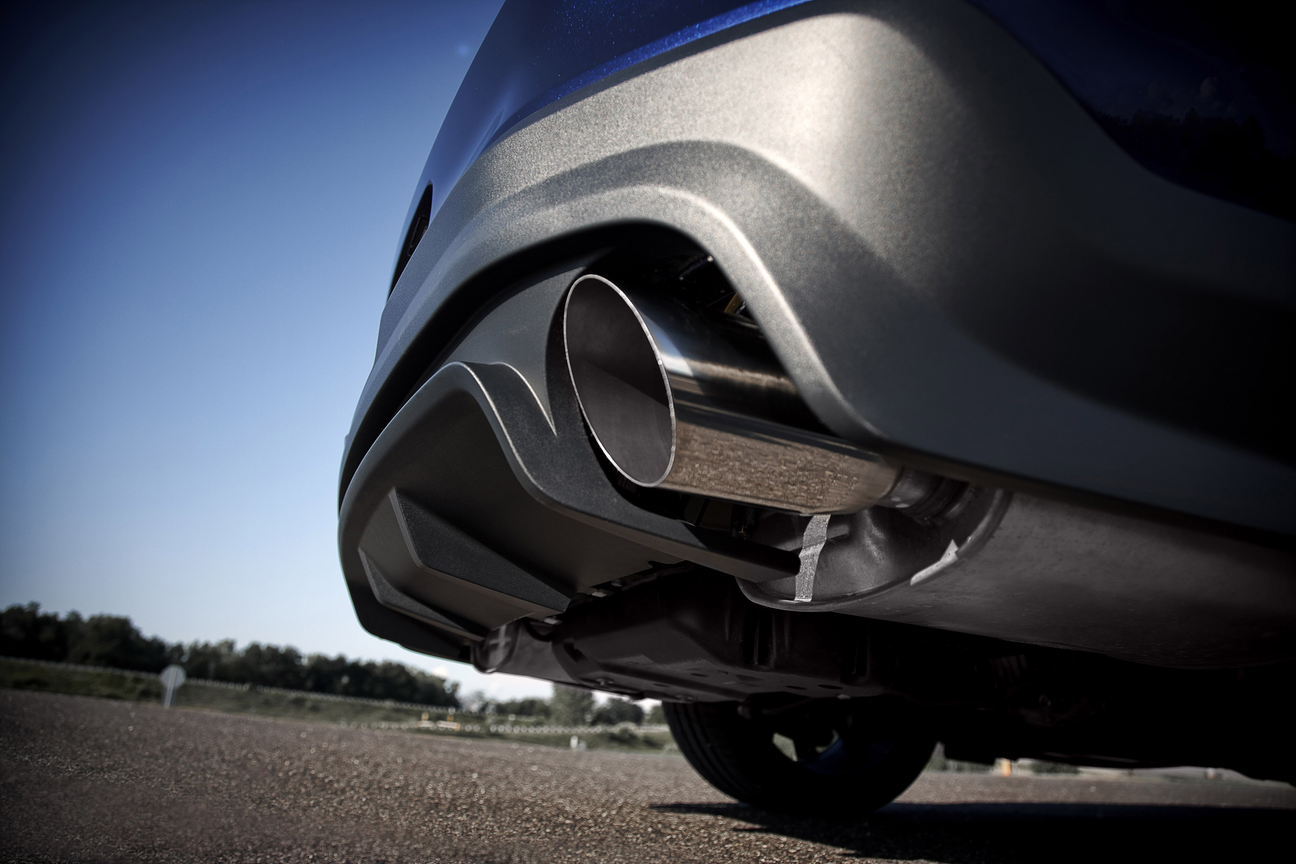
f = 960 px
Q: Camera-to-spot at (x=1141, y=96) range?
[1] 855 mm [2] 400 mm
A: 2
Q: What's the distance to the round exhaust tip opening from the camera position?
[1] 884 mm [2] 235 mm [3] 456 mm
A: 3
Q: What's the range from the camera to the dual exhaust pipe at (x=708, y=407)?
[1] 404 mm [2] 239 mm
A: 1
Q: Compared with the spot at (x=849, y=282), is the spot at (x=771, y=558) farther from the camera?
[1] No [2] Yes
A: 2
